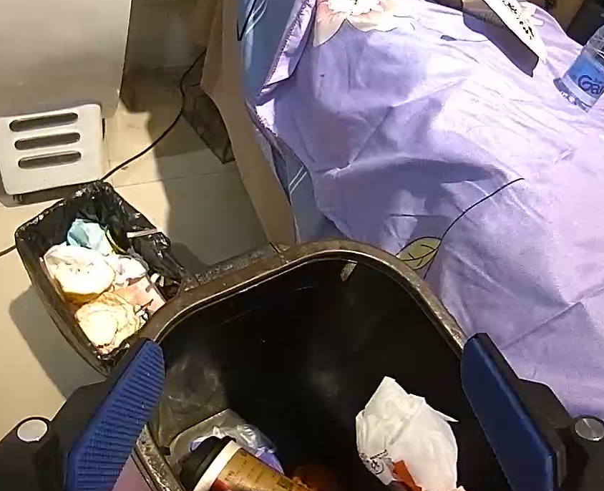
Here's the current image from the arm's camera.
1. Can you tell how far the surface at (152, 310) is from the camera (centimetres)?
60 centimetres from the camera.
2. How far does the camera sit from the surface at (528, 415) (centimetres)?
Looks like 8 centimetres.
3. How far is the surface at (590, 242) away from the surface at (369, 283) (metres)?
Roughly 0.19 metres.
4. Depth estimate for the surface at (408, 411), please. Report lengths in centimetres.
The depth is 18 centimetres.
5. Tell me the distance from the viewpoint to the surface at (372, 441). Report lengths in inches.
7 inches, roughly.
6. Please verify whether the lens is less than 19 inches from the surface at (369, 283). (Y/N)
Y
